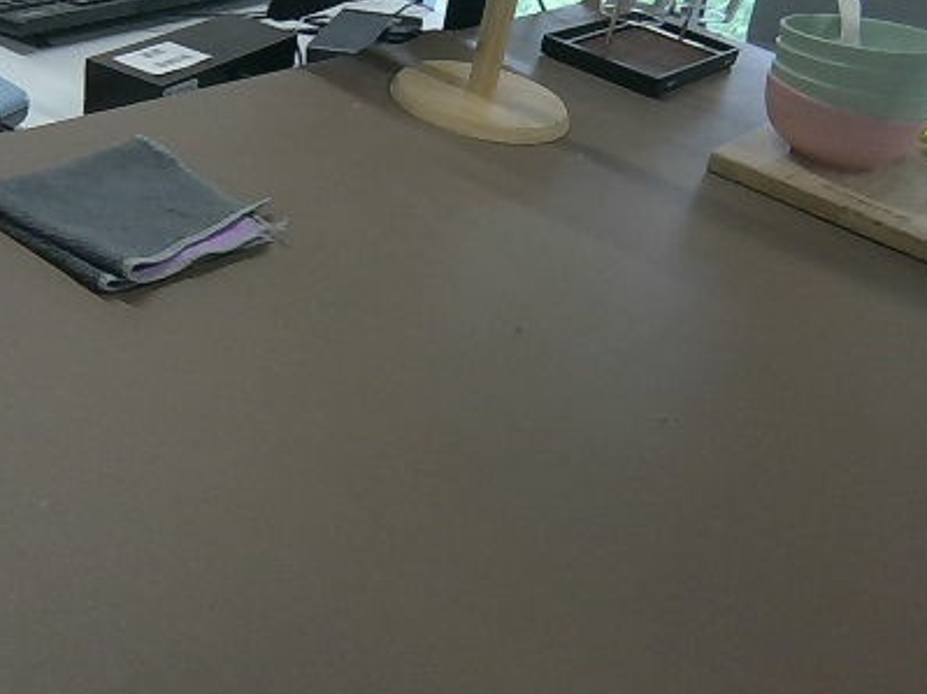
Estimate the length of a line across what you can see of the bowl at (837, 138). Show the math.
Physical span ≈ 11.3 cm
Opposite edges: (767, 107), (909, 153)
Apparent span = sqrt((909 - 767)^2 + (153 - 107)^2) = 149 px
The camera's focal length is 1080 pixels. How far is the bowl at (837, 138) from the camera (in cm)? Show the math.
Distance from the camera = focal length * physical span / apparent span = 1080 * 11.3 / 149 = 81.9 cm
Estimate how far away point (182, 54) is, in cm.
96.9
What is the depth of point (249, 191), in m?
0.67
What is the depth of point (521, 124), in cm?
84.0
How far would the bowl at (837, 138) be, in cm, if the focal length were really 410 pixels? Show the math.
Distance from the camera = focal length * physical span / apparent span = 410 * 11.3 / 149 = 31.1 cm
